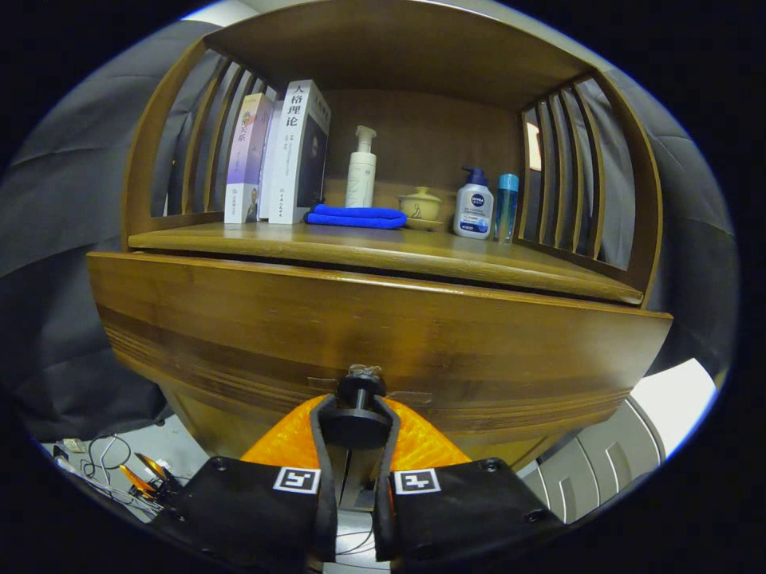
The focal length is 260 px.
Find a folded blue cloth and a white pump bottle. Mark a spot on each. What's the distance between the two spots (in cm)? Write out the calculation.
Folded blue cloth: pixel (356, 216), depth ≈ 33.9 cm
White pump bottle: pixel (362, 168), depth ≈ 36.2 cm
Offset across the image ≈ 10.5 cm
Depth offset = 36.2 − 33.9 = 2.3 cm
Distance = √(offset across the image² + depth offset²) = √(10.5² + 2.3²) = 10.7 cm
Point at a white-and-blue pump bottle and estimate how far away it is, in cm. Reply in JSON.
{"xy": [475, 205], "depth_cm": 37.4}
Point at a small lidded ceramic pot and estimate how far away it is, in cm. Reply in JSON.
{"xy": [421, 206], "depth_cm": 38.2}
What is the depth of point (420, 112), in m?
0.397
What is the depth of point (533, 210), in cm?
40.1
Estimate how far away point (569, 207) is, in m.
0.279
